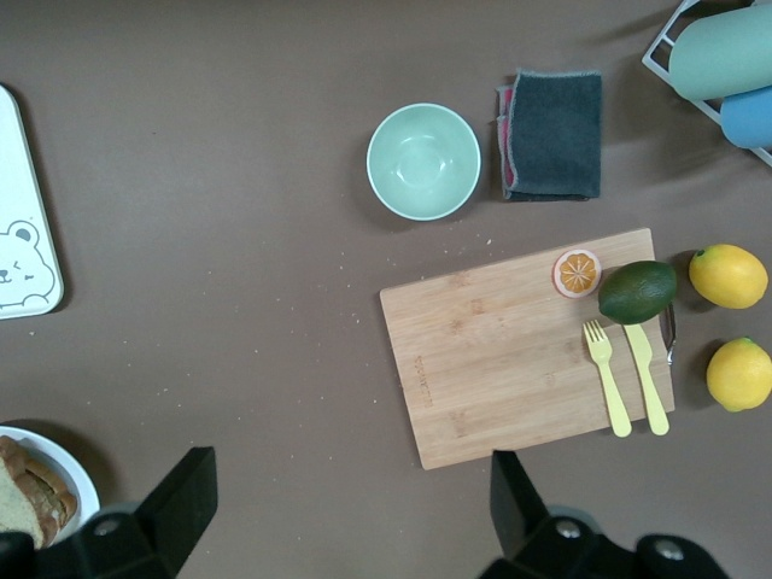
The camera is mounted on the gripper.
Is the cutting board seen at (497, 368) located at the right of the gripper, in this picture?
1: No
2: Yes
2

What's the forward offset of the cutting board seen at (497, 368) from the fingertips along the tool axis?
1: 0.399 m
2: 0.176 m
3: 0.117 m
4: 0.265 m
1

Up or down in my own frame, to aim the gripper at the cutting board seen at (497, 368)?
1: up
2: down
2

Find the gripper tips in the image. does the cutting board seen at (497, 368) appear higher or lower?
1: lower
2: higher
2

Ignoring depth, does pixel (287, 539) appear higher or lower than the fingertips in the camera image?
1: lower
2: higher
1

